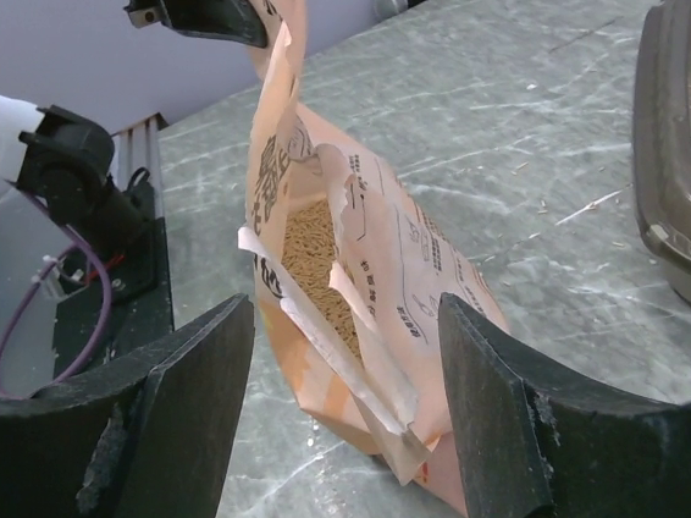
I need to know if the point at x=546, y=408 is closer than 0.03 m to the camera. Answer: No
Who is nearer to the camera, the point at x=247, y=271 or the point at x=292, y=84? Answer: The point at x=292, y=84 is closest.
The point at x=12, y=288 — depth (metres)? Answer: It's roughly 0.569 m from the lens.
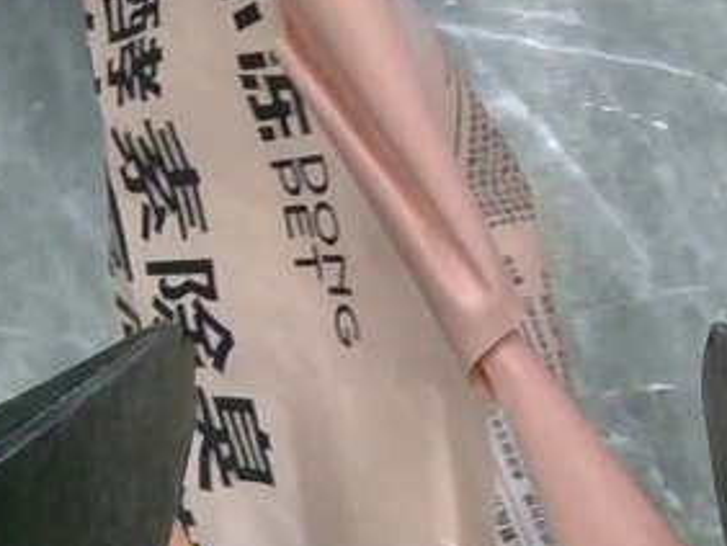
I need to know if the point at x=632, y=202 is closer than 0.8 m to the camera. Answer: Yes
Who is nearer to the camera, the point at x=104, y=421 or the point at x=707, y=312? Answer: The point at x=104, y=421 is closest.
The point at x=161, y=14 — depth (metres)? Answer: It's roughly 0.180 m from the lens.
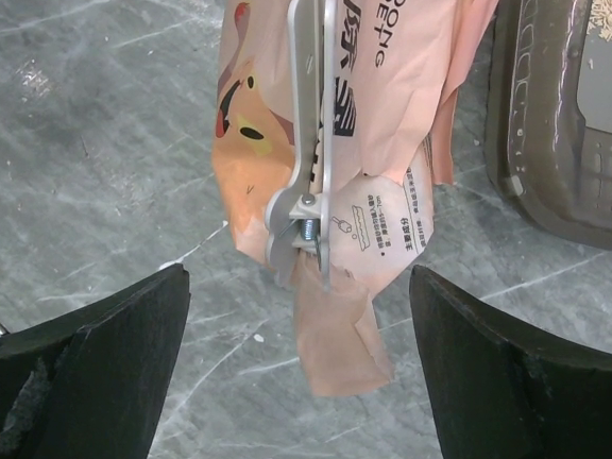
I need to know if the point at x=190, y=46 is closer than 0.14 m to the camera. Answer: No
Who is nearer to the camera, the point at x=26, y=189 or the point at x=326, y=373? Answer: The point at x=326, y=373 is closest.
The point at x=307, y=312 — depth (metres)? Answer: It's roughly 0.187 m from the lens.
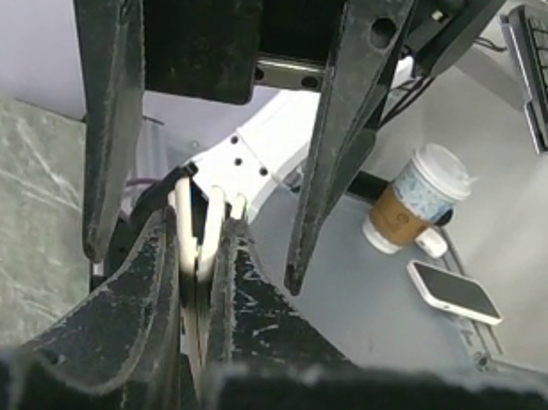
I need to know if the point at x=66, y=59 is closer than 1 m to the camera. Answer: Yes
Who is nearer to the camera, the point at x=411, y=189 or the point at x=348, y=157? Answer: The point at x=348, y=157 is closest.
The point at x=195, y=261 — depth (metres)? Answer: It's roughly 0.116 m from the lens.
